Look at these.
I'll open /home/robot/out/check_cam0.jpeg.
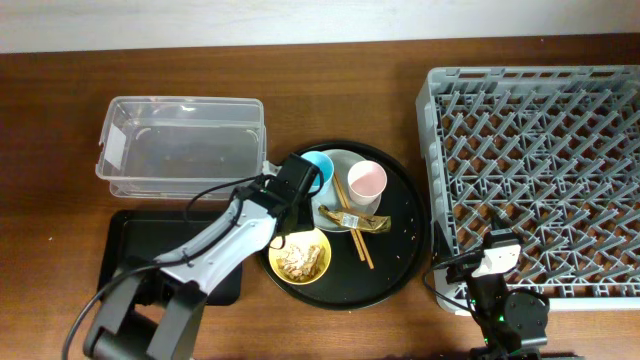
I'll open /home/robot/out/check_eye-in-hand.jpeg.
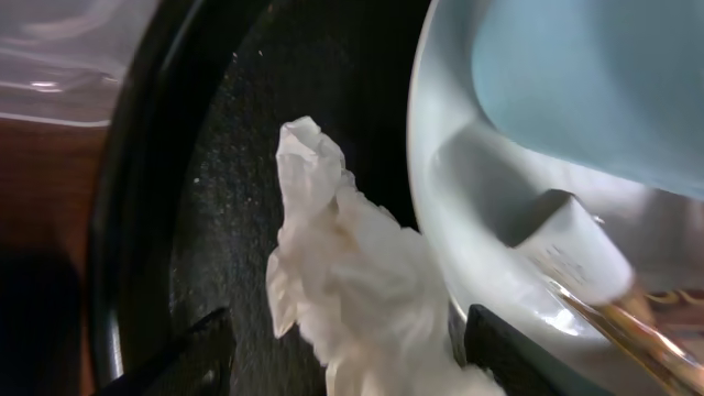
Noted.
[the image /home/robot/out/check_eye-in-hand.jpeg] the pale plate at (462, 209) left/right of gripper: right
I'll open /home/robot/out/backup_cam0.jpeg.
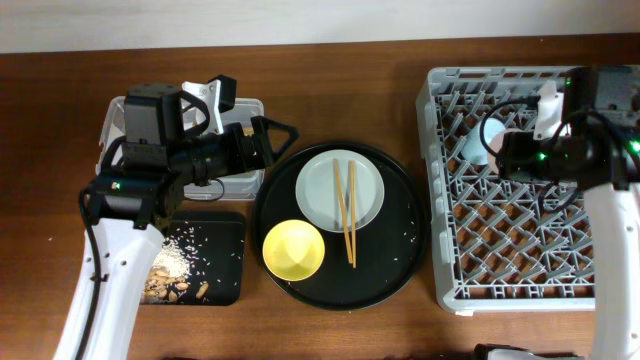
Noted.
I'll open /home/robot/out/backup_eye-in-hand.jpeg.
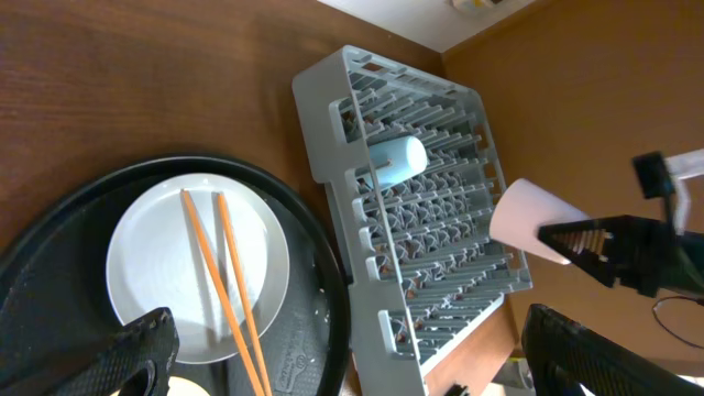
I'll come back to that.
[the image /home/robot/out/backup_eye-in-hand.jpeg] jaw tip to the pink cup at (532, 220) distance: 35.0 cm
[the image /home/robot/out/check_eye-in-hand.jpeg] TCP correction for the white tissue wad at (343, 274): left: 0.2 cm, then up: 1.8 cm
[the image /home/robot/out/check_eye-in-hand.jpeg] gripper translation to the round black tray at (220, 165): left: 4.3 cm, then up: 3.0 cm, then forward: 3.9 cm
